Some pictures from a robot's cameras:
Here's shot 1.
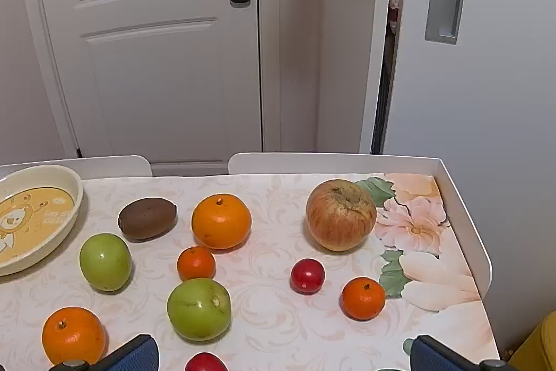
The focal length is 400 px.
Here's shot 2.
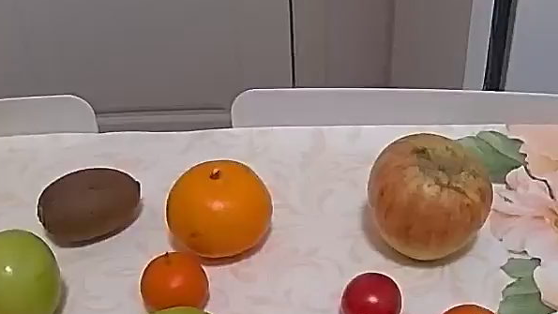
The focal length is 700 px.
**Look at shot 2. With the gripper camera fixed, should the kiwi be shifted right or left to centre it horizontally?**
Right.

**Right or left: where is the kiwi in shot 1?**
Left.

